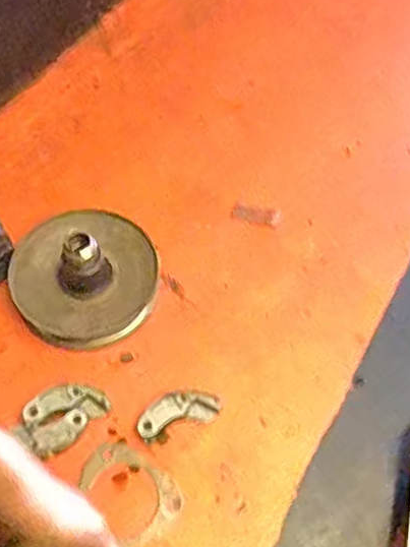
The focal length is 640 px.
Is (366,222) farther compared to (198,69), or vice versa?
(198,69)

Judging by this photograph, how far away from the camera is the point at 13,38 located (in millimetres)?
1052

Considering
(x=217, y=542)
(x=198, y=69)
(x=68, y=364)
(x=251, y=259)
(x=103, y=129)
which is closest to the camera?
(x=217, y=542)

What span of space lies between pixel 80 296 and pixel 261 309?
0.201 metres

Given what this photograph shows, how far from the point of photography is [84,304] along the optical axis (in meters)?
0.685

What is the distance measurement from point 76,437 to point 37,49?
759 millimetres

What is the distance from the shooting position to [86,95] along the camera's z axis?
34.85 inches

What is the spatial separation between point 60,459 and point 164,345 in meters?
0.158

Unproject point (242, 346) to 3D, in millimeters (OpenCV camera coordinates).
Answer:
(40, 78, 686)

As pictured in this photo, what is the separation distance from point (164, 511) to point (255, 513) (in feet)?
0.282

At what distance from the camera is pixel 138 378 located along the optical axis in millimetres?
664

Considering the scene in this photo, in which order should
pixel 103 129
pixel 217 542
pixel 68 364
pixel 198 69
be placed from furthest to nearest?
pixel 198 69
pixel 103 129
pixel 68 364
pixel 217 542

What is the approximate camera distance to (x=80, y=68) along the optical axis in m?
0.907

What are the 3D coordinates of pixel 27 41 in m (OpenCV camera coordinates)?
(-0.305, -0.400, 1.084)

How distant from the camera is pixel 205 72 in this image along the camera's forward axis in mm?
939

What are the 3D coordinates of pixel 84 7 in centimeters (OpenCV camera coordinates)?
(-21.8, -48.2, 114.3)

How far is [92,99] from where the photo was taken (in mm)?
881

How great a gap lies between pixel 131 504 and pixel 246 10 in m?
0.762

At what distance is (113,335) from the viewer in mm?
685

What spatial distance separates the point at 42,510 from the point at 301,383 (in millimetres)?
326

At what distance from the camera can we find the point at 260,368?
670mm

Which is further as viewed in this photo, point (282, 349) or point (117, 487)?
point (282, 349)

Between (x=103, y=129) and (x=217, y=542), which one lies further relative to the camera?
(x=103, y=129)
